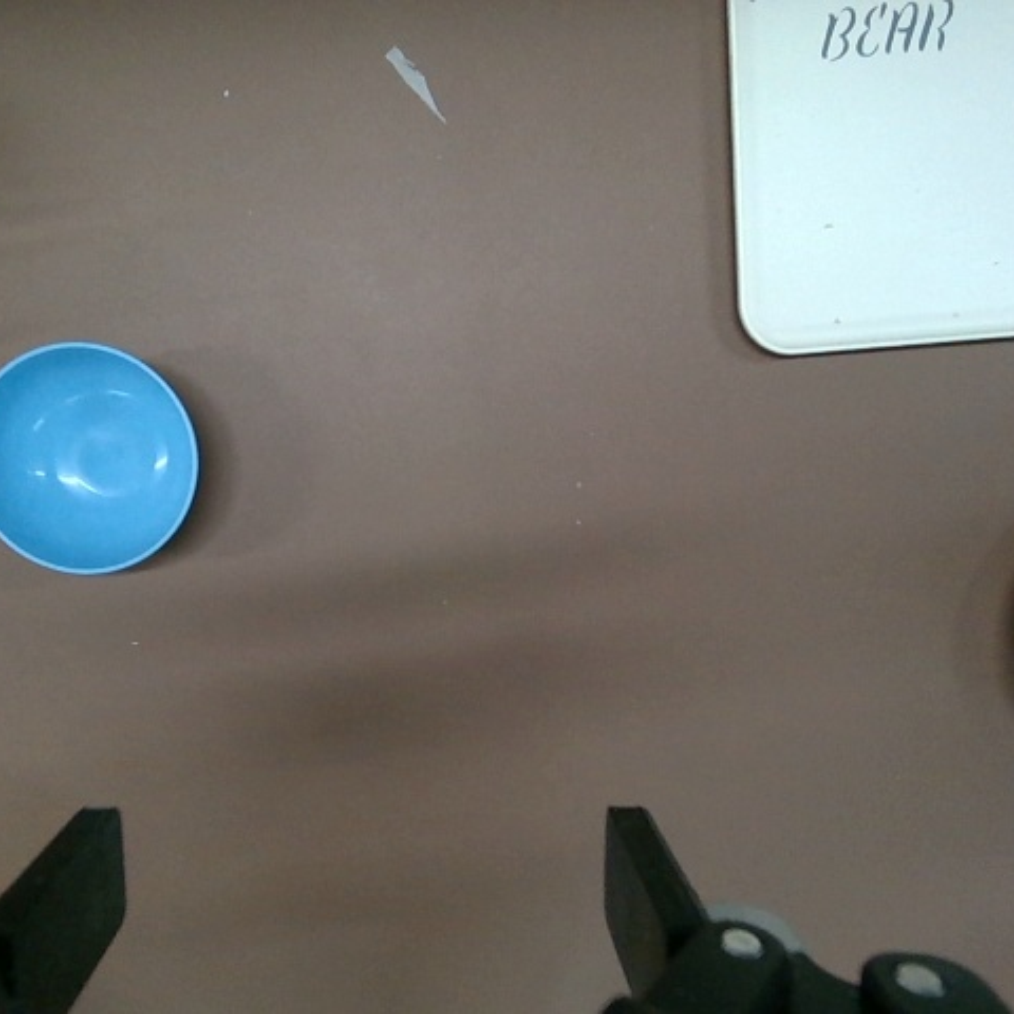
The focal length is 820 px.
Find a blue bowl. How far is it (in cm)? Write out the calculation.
Pixel: (81, 442)
Endpoints: (81, 343), (81, 573)
Span in pixels = 573 − 343 = 230 px
Actual span ≈ 13.5 cm
Depth = focal length × actual span / span in pixels = 820 × 13.5 / 230 = 48.1 cm
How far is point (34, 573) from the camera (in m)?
0.53
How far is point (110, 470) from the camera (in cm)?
51.4
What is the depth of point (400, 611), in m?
0.54
